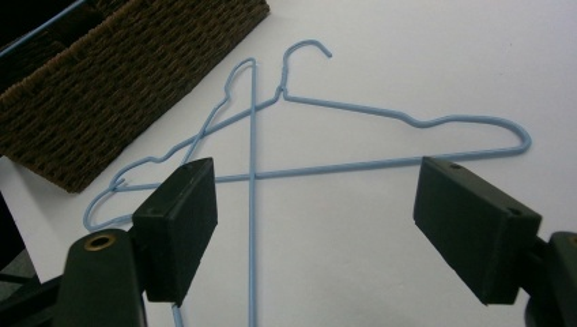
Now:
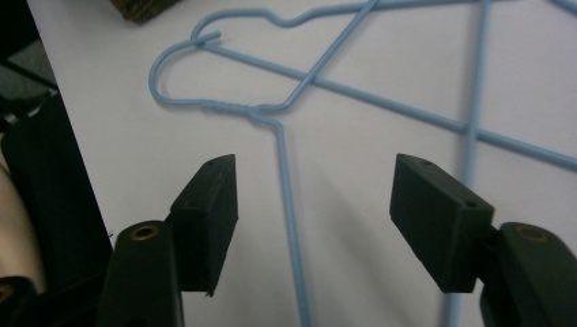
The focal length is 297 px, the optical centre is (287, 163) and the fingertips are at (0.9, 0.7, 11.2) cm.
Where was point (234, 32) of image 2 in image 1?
[134, 175]
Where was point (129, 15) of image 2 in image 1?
[71, 189]
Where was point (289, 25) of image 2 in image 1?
[162, 160]
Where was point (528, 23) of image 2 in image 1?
[284, 112]
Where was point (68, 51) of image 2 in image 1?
[34, 223]
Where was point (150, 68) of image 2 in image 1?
[85, 214]
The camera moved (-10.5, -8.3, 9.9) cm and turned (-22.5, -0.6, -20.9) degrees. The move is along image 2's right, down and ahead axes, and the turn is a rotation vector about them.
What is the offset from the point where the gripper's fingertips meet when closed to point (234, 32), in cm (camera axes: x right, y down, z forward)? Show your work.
Match in image 1: (134, 175)
Lens distortion: small
With the camera's turn undone = (134, 175) rotated by (22.5, 0.6, 20.9) degrees = (151, -6)
Shift in x = 151 - 234 = -83 px
Pixels from centre = 151 - 287 = -136 px
Depth = (focal length * move right - pixels from centre * move ahead) / shift = (297 * (-10.5) - (-136) * 9.9) / (-83) = (-3118.5 - (-1346.4)) / (-83) = -1772.1 / (-83) = 21.4 cm
Right of the camera = (x - centre x) * depth / focal length = (234 - 287) * 21.4 / 297 = -3.8 cm
Down from the camera = (y - centre y) * depth / focal length = (32 - 163) * 21.4 / 297 = -9.4 cm
Offset = (right, down, depth) - fingertips = (-3.8, -9.4, 21.4) - (0.9, 0.7, 11.2) = (-4.7, -10.1, 10.2) cm
Between the fingers? no
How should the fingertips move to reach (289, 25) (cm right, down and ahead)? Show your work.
Match in image 1: (162, 160)
Lens distortion: small
With the camera's turn undone = (162, 160) rotated by (22.5, 0.6, 20.9) degrees = (184, -12)
Shift in x = 184 - 289 = -105 px
Pixels from centre = 184 - 287 = -103 px
Depth = (focal length * move right - pixels from centre * move ahead) / shift = (297 * (-10.5) - (-103) * 9.9) / (-105) = (-3118.5 - (-1019.7)) / (-105) = -2098.8 / (-105) = 20.0 cm
Right of the camera = (x - centre x) * depth / focal length = (289 - 287) * 20.0 / 297 = 0.1 cm
Down from the camera = (y - centre y) * depth / focal length = (25 - 163) * 20.0 / 297 = -9.3 cm
Offset = (right, down, depth) - fingertips = (0.1, -9.3, 20.0) - (0.9, 0.7, 11.2) = (-0.8, -10.0, 8.8) cm
Between the fingers? no
